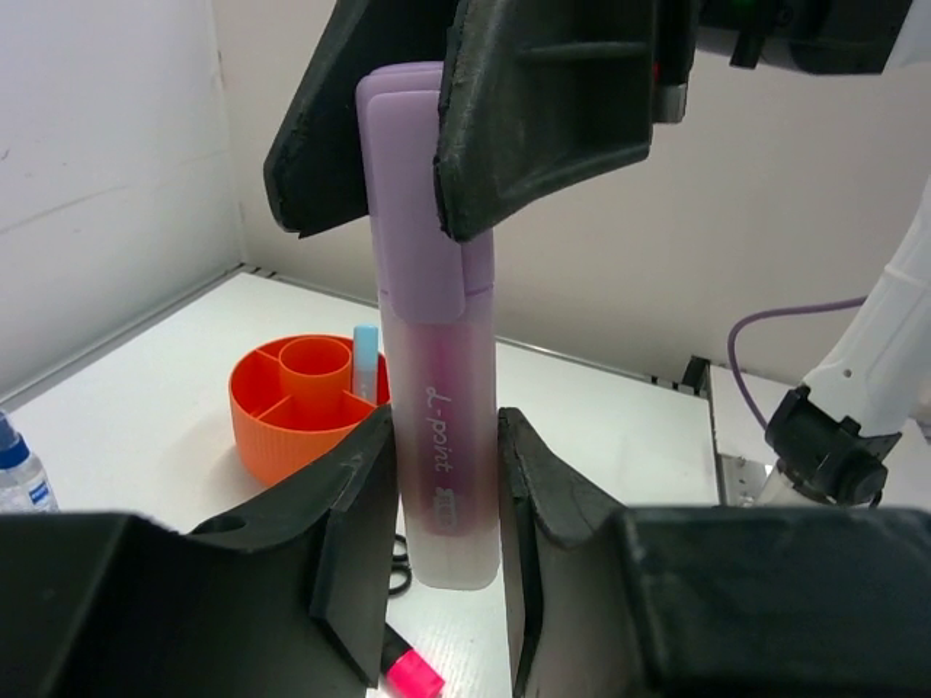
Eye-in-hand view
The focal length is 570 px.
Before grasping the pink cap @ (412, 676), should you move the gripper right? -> No
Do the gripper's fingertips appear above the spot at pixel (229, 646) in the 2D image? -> Yes
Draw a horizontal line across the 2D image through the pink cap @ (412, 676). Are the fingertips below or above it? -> Above
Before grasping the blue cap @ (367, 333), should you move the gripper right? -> No
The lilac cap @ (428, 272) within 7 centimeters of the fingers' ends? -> Yes
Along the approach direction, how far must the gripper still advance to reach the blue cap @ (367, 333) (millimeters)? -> Approx. 279 millimeters
